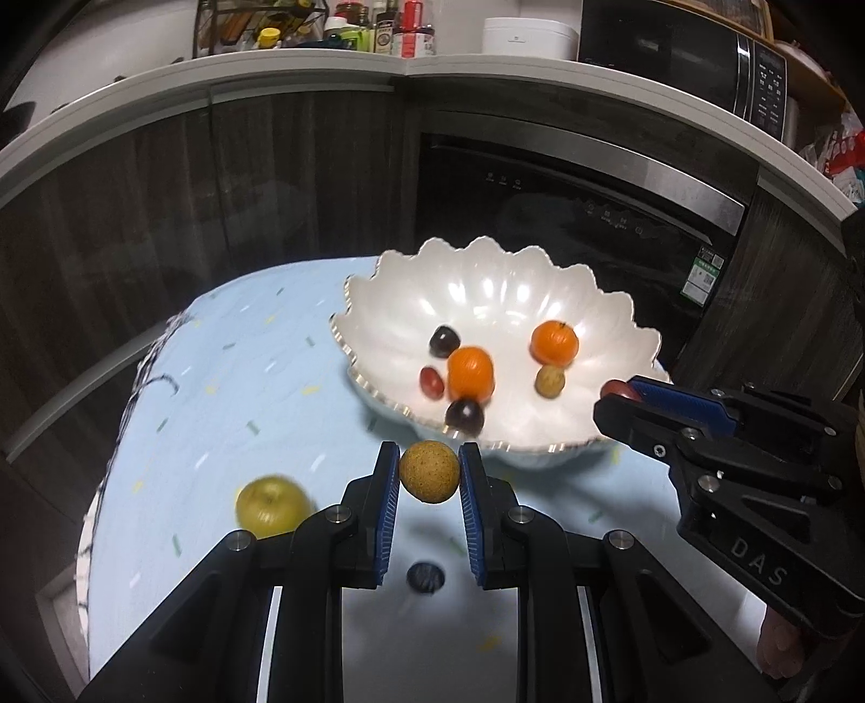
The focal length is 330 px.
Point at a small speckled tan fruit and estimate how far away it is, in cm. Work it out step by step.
Location: (427, 464)
Endpoints: (429, 440), (429, 503)
Size in pixels = 503 - 440 = 63 px
Physical size ≈ 2.2 cm
Depth = focal length * physical size / size in pixels = 330 * 2.2 / 63 = 11.5 cm
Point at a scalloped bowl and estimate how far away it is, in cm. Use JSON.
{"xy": [493, 296], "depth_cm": 36.1}
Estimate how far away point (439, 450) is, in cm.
11.1
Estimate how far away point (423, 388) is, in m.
0.265
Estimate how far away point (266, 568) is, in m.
0.064
